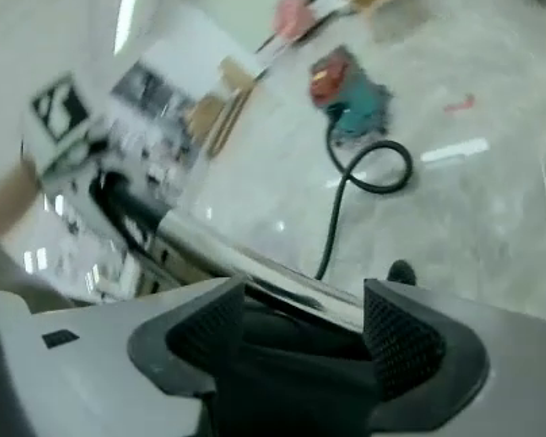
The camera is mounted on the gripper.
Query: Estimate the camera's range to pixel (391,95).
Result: Maybe 37.9 in.
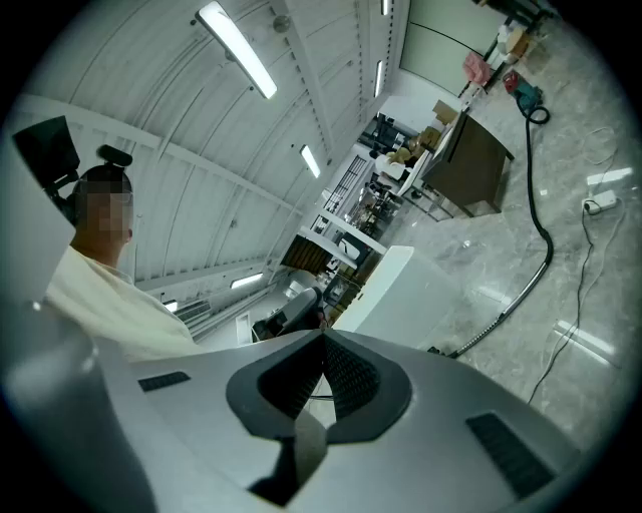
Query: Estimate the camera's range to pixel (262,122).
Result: Maybe 65.3 in.
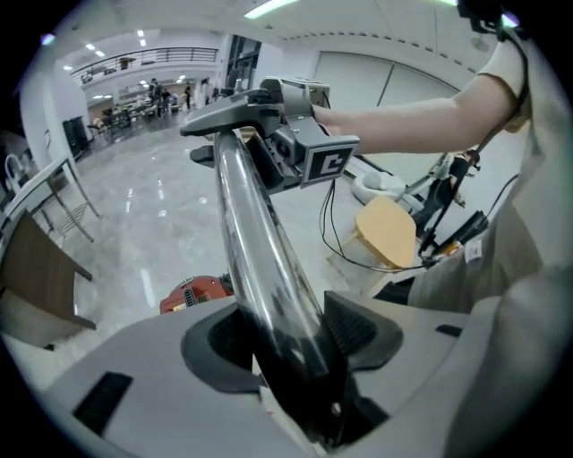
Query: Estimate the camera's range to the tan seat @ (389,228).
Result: Maybe 34.2 in.
